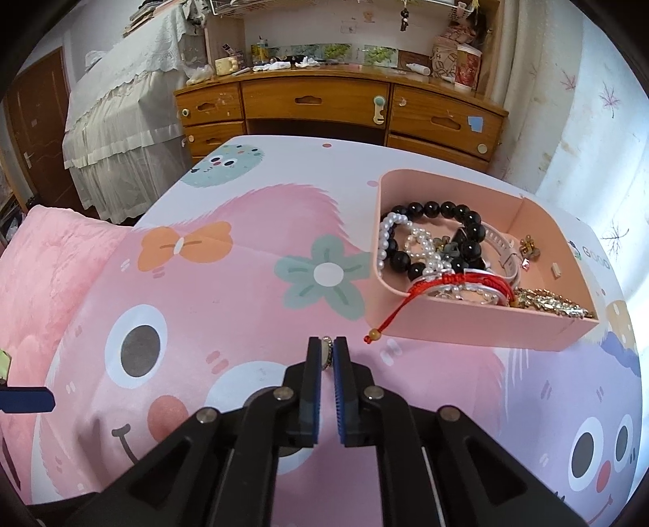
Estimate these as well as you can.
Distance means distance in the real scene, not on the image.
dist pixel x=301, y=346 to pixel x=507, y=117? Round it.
0.79m
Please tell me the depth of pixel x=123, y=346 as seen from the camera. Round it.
0.14m
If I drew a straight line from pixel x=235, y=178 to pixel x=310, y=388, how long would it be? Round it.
0.26m
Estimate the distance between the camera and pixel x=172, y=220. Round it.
0.22m
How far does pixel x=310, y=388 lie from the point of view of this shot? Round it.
0.08m
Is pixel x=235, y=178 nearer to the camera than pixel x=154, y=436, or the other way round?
Pixel x=154, y=436
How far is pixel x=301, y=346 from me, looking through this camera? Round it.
0.14m
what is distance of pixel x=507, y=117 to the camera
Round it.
0.45m
